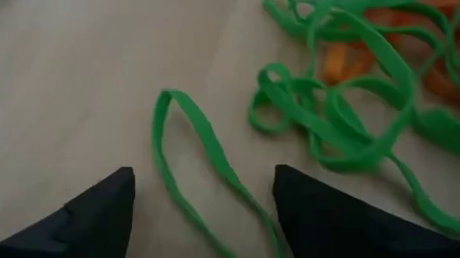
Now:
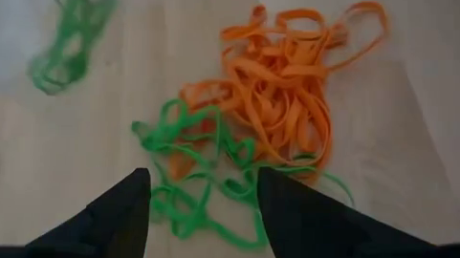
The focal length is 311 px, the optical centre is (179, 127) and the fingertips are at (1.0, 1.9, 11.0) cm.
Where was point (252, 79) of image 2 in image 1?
out of view
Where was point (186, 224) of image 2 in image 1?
[348, 156]
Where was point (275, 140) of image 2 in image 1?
out of view
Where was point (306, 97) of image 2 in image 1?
out of view
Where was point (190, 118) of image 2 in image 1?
out of view
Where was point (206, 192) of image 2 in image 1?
[398, 123]
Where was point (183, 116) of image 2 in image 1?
out of view
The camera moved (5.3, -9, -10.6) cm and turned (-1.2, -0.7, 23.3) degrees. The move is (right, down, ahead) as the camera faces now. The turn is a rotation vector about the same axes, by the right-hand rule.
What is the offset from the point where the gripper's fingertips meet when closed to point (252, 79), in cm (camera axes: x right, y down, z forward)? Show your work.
In image 1: out of view, so can't triangulate
Estimated depth ~ 21.6 cm
Right of the camera = (x - centre x) * depth / focal length = (252 - 179) * 21.6 / 311 = 5.1 cm
Down from the camera = (y - centre y) * depth / focal length = (79 - 127) * 21.6 / 311 = -3.3 cm
Offset = (right, down, depth) - fingertips = (5.1, -3.3, 21.6) - (1.0, 1.9, 11.0) = (4.1, -5.2, 10.6) cm
If I closed now, would that point be between the fingertips? no
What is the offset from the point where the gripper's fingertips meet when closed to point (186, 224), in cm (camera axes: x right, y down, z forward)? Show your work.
In image 1: (348, 156)
Lens distortion: small
With the camera's turn undone = (348, 156) rotated by (1.2, 0.7, -23.3) degrees = (349, 79)
Parallax in x = 349 - 186 = 163 px
Pixels from centre = 349 - 179 = 170 px
Depth = (focal length * move right - pixels from centre * move ahead) / parallax = (311 * 5.3 - 170 * (-10.6)) / 163 = (1648.3 - (-1802)) / 163 = 3450.3 / 163 = 21.2 cm
Right of the camera = (x - centre x) * depth / focal length = (186 - 179) * 21.2 / 311 = 0.5 cm
Down from the camera = (y - centre y) * depth / focal length = (224 - 127) * 21.2 / 311 = 6.6 cm
Offset = (right, down, depth) - fingertips = (0.5, 6.6, 21.2) - (1.0, 1.9, 11.0) = (-0.5, 4.7, 10.2) cm
If I closed now, would that point be between the fingertips? no
